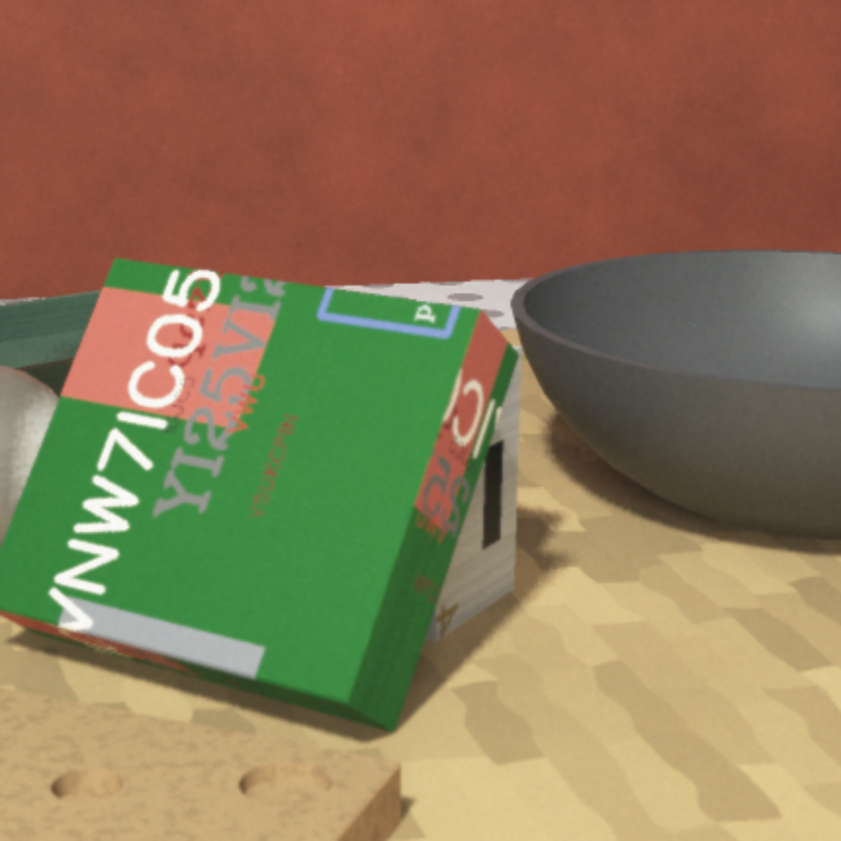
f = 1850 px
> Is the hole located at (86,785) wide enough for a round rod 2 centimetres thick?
Nope.
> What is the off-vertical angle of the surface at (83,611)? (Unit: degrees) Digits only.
37
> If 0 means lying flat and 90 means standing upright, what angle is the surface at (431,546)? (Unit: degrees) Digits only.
90
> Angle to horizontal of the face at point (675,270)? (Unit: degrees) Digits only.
74
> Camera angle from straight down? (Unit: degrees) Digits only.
74
